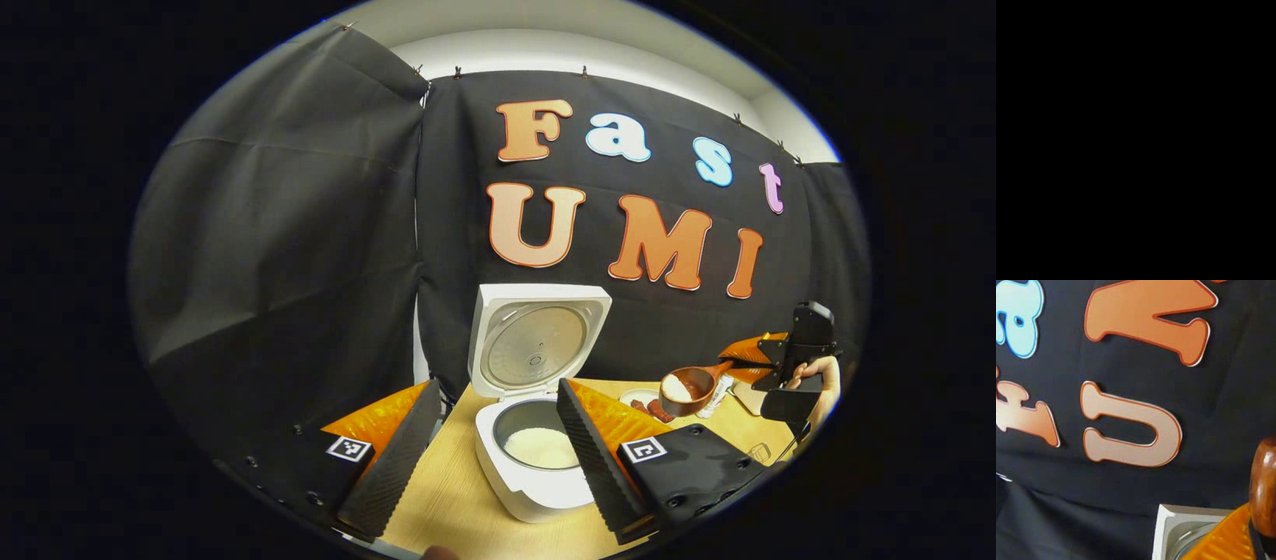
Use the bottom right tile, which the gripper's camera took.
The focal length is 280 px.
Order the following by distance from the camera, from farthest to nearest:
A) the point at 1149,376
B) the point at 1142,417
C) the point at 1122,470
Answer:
the point at 1122,470 → the point at 1142,417 → the point at 1149,376

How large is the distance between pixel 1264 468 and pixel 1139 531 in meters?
0.950

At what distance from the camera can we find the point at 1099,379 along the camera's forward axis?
69.1 cm

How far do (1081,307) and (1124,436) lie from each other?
40.4 cm

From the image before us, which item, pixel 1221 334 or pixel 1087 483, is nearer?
pixel 1221 334

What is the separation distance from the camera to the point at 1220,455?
763 mm

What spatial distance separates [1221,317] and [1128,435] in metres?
0.442

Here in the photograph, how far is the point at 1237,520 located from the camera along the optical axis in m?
0.110

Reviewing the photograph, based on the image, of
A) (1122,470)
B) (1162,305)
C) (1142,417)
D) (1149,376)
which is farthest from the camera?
(1122,470)

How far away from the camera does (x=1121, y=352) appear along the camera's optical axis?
63.2 centimetres

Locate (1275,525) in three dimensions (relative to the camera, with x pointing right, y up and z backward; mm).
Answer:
(49, -50, -90)

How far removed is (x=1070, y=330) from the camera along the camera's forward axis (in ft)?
2.083

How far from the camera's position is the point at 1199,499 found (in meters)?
0.905

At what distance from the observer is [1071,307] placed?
0.602 metres

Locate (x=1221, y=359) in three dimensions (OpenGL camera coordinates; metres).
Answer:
(0.195, 0.156, -0.583)

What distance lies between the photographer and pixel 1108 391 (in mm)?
704

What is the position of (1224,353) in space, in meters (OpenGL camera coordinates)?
(0.197, 0.172, -0.572)

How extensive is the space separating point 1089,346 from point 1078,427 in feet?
0.902

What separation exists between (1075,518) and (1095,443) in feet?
1.260

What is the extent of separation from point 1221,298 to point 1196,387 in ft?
0.810

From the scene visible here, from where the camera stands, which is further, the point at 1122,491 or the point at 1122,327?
the point at 1122,491

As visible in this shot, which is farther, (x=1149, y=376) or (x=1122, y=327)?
(x=1149, y=376)

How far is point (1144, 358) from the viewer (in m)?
0.628
